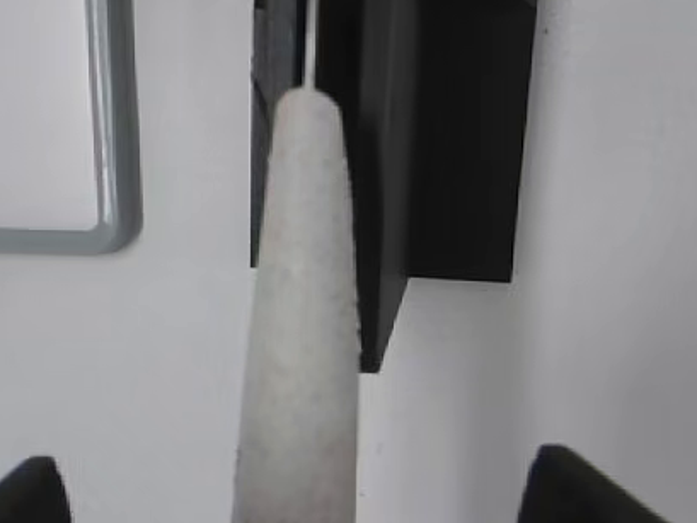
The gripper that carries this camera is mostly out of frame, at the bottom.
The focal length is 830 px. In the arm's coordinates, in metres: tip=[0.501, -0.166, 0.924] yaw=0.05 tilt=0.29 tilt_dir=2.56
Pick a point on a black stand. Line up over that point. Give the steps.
Black stand: at (438, 121)
Where the gripper would land: (296, 520)
Error right in the picture ~ 0.010 m
Error up in the picture ~ 0.057 m
Picture right, in the arm's axes = (cos(yaw), sin(yaw)) = (cos(0.05), sin(0.05)) = (0.999, 0.050)
Picture up, in the arm's axes = (-sin(yaw), cos(yaw)) = (-0.050, 0.999)
Move = error right * picture right + error up * picture up = 0.010 * (0.999, 0.050) + 0.057 * (-0.050, 0.999) = (0.007, 0.057) m
New position = tip + move = (0.501, -0.166) + (0.007, 0.057) = (0.508, -0.109) m
Distance to move = sqrt(0.007**2 + 0.057**2) = 0.057 m
Lined up to begin with (within 0.02 m)? 0.057 >= 0.02, so no
